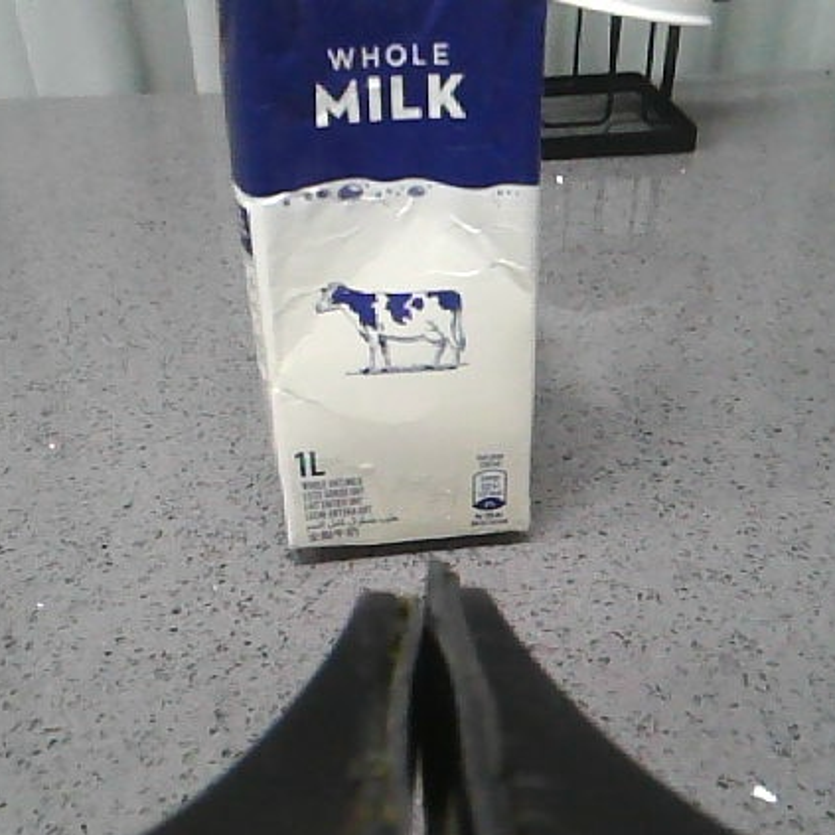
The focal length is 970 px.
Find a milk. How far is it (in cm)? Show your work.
Pixel: (383, 279)
Endpoints: (247, 277), (535, 277)
Span in the image = 535 - 247 = 288 px
Physical span ≈ 7.4 cm
Distance from the camera = focal length × physical span / span in the image = 970 × 7.4 / 288 = 24.9 cm
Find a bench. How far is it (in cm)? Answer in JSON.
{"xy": [812, 433], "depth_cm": 35.0}
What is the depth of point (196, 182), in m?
0.575
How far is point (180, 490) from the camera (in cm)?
33.1
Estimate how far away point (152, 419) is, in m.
0.367
